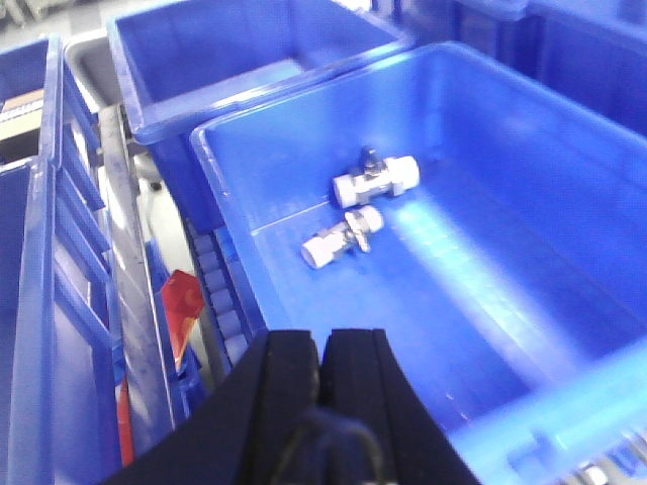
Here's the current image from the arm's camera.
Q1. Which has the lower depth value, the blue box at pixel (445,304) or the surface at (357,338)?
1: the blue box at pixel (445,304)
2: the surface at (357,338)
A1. 2

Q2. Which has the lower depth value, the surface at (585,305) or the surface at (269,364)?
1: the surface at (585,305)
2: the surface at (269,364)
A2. 2

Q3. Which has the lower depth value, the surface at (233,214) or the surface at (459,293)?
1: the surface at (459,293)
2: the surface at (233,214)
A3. 2

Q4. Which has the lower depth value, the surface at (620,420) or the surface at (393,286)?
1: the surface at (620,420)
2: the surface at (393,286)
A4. 1

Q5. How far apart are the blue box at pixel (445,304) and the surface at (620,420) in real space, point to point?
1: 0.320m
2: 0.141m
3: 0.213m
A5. 3

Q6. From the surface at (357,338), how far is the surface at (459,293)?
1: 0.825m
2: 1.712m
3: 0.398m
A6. 3

